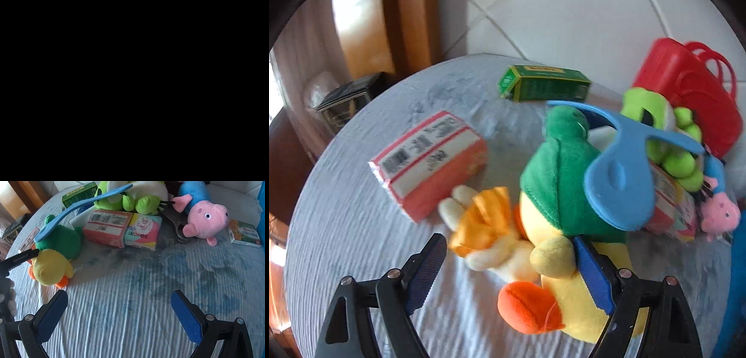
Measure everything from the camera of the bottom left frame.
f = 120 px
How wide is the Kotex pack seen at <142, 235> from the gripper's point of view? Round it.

Approximately 7 centimetres

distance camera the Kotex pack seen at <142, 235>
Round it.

Approximately 26 centimetres

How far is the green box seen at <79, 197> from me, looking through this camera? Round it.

Approximately 42 centimetres

